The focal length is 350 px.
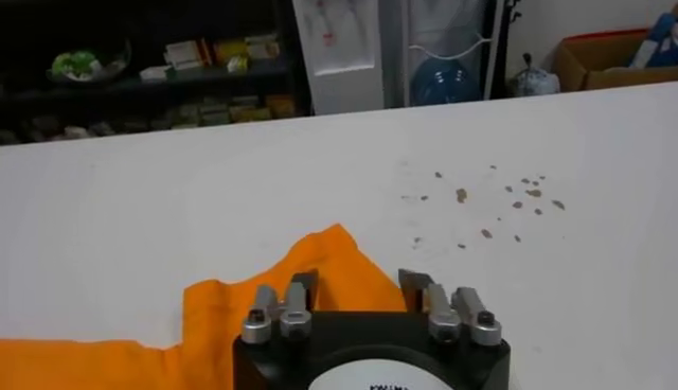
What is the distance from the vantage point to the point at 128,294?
25.3cm

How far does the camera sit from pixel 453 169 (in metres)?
0.31

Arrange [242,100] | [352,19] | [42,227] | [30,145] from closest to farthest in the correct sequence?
1. [42,227]
2. [30,145]
3. [352,19]
4. [242,100]

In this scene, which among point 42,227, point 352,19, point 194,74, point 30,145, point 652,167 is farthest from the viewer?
point 194,74

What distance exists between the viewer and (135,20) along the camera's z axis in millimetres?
1605

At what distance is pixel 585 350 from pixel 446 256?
0.09 metres

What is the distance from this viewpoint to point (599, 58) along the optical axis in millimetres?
1561

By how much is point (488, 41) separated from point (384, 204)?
129.9 centimetres

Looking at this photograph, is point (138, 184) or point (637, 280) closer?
point (637, 280)

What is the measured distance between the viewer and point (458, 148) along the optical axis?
32.8 centimetres

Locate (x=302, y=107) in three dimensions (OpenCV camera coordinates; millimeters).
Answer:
(-187, -409, 1599)

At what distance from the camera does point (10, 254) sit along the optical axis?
11.93 inches

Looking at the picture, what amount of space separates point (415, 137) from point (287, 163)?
132 millimetres

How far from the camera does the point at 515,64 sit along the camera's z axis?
167.3cm

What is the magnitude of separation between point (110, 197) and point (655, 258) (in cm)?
45.1

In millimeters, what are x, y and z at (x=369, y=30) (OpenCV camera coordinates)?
(97, -615, 1280)

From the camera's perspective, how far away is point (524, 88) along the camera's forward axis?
1.47 meters

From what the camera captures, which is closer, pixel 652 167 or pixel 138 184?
pixel 652 167

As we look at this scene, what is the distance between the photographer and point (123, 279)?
264 mm

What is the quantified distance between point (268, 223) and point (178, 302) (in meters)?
0.09

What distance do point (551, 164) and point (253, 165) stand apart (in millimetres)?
275

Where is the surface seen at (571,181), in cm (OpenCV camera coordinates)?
(18.2, -1.2, 27.5)

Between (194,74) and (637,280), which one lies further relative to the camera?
(194,74)
